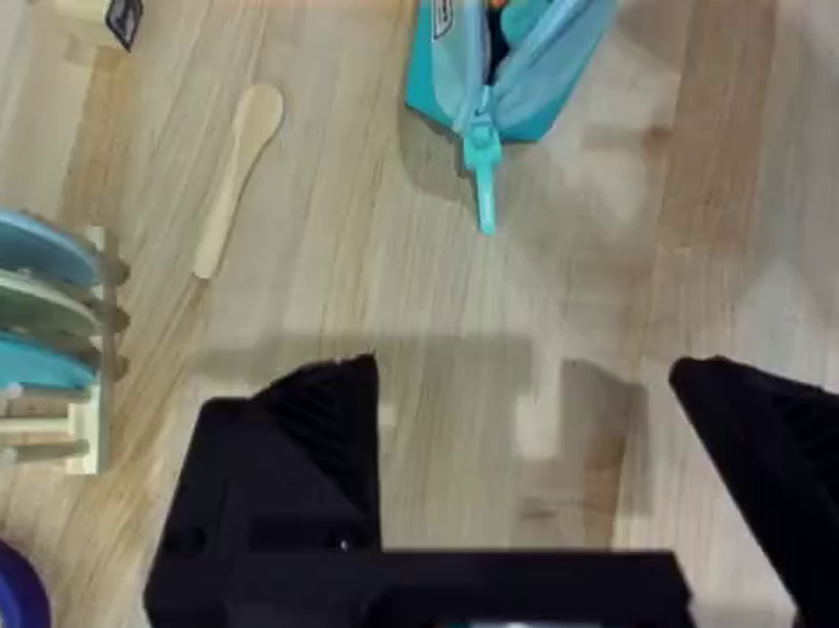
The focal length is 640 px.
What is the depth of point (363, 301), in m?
0.338
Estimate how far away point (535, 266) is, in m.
0.336
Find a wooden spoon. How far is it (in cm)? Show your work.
Pixel: (257, 115)
Edge pixels: (212, 277), (267, 85)
Size in pixels = sqrt((267 - 212)^2 + (277 - 85)^2) = 200 px
Real size ≈ 10.9 cm
Distance = focal length * real size / size in pixels = 640 * 10.9 / 200 = 34.9 cm
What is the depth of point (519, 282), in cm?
33.6
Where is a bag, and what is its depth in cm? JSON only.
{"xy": [494, 98], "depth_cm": 29.1}
